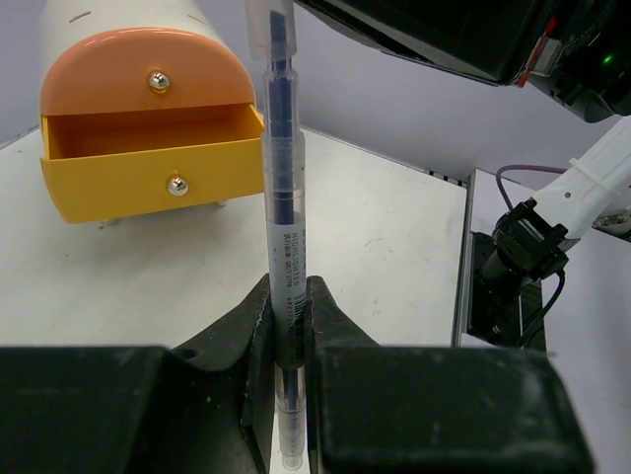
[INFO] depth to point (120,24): 35.9cm.
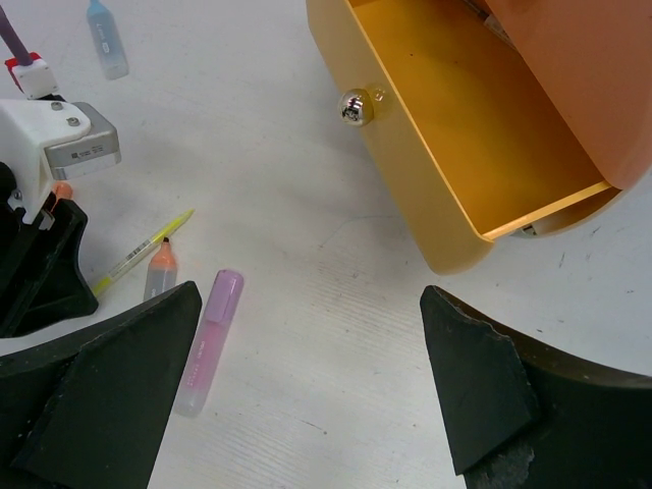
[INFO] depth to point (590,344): 34.0cm.
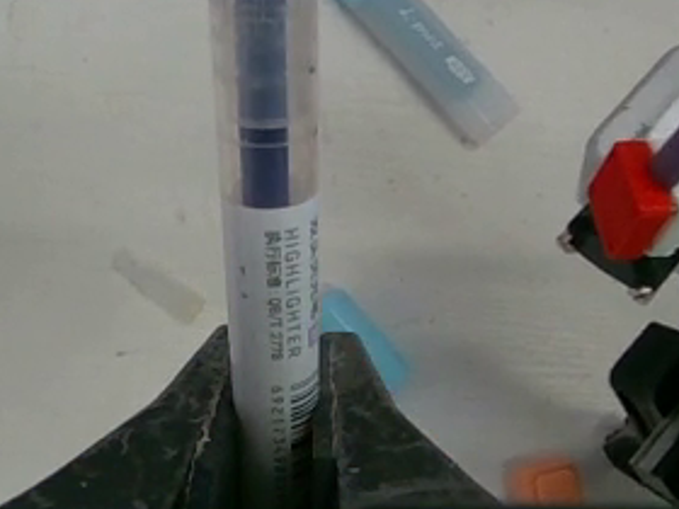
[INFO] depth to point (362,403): 10.9cm.
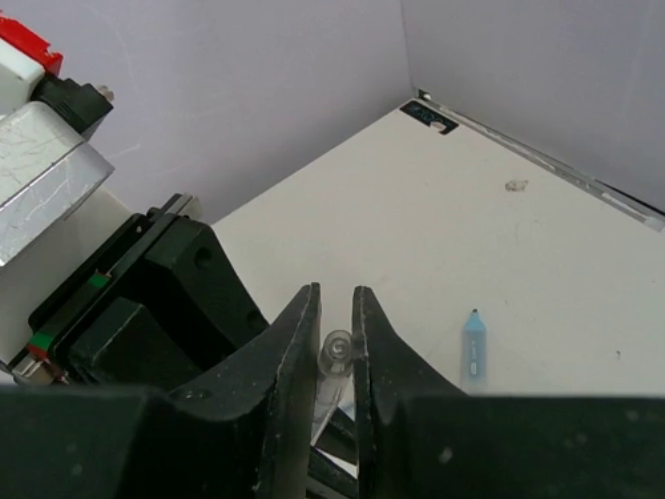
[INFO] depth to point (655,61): 53.0cm.
